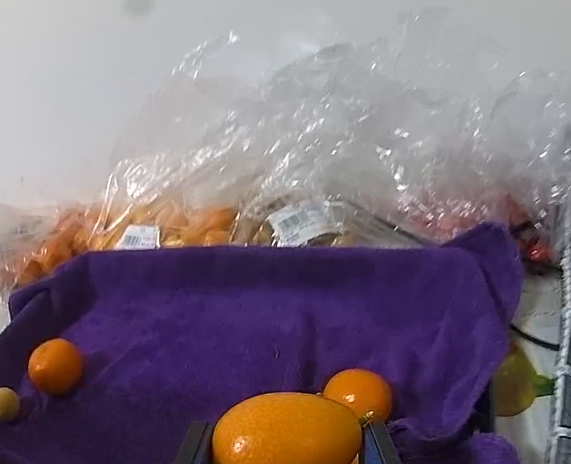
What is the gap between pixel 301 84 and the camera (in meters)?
0.39

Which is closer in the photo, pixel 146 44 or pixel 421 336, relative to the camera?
pixel 421 336

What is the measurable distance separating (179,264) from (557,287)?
29.4 centimetres

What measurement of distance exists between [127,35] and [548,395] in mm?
506

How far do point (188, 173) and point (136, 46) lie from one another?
173mm

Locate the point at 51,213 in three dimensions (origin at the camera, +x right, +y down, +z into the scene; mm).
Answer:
(-272, -34, 442)

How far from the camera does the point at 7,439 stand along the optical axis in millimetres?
204

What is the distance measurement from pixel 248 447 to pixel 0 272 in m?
0.40

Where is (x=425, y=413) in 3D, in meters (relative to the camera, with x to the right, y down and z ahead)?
(0.068, 0.085, 0.180)

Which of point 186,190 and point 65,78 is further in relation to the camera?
point 65,78

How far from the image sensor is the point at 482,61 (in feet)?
0.77

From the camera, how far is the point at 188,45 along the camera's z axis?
1.371 feet

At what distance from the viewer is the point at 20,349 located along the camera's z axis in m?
0.27

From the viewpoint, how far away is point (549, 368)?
20.6 centimetres

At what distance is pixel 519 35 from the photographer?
357 mm

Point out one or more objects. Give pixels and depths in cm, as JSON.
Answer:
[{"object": "oval kumquat", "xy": [287, 449], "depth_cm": 9.2}, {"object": "small brownish fruit", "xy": [5, 404], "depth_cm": 21.6}]

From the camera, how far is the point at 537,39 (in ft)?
1.16

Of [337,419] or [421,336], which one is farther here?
[421,336]
